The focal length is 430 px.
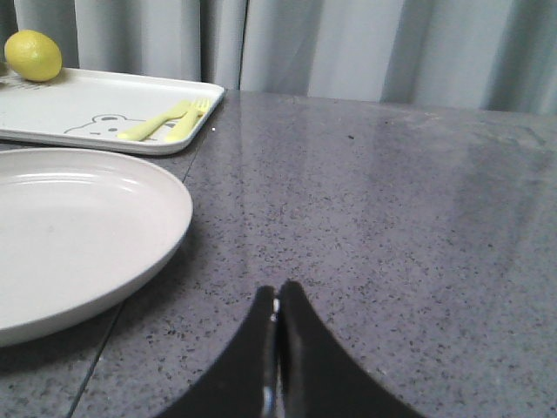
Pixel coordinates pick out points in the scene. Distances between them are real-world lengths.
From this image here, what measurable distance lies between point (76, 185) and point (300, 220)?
17.2cm

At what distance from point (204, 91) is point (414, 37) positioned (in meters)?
0.34

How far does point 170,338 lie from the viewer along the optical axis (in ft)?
0.69

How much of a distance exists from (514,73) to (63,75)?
2.296 ft

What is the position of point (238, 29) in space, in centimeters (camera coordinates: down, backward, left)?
(-25.5, -64.8, 5.6)

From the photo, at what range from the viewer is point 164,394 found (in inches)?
7.17

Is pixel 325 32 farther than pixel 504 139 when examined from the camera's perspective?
Yes

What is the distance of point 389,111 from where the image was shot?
64.1 centimetres

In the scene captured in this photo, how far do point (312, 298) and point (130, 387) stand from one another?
0.11 meters

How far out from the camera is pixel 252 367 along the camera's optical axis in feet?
0.24

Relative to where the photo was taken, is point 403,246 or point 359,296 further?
point 403,246

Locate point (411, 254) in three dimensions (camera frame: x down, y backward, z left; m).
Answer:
(0.038, -0.296, -0.093)

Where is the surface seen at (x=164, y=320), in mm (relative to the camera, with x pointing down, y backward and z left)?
(62, -219, 57)

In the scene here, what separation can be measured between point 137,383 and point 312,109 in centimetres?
49.4

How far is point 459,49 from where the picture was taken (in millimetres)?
680

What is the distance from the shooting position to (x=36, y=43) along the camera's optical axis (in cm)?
56.2

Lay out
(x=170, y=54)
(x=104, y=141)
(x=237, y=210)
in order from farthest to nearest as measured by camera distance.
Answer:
(x=170, y=54) → (x=104, y=141) → (x=237, y=210)

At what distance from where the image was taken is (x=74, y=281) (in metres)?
0.24

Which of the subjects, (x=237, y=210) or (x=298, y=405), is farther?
(x=237, y=210)

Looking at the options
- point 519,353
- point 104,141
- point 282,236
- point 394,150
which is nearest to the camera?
point 519,353

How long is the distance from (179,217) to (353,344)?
5.19 inches

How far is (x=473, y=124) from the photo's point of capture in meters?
0.61

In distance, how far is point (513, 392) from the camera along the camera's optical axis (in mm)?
199
